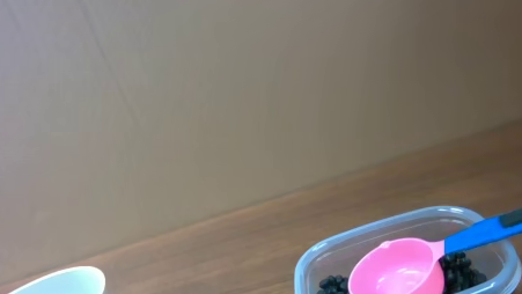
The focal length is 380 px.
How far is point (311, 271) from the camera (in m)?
0.323
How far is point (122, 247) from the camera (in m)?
0.659
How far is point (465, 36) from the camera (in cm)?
55.4
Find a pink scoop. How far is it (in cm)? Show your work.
Pixel: (397, 278)
Endpoints: (348, 287), (439, 264)
Size in pixels = sqrt((439 - 348)^2 + (287 - 264)^2) = 94 px
True size ≈ 7.3 cm
Distance from the camera = focal length * true size / size in pixels = 380 * 7.3 / 94 = 29.5 cm
